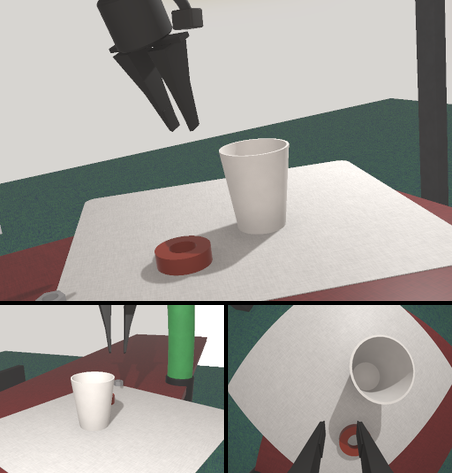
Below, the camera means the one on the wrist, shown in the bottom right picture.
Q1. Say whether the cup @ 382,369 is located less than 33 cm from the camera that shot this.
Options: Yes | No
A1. Yes

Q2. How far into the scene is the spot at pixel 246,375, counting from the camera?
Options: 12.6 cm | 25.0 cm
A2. 25.0 cm

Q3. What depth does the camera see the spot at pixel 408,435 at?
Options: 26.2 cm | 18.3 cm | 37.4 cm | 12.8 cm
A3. 26.2 cm

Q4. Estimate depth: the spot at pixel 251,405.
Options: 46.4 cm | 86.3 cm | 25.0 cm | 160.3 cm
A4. 25.0 cm

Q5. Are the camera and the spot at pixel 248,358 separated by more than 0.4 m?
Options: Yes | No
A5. No

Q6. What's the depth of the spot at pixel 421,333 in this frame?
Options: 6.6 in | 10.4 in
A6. 10.4 in

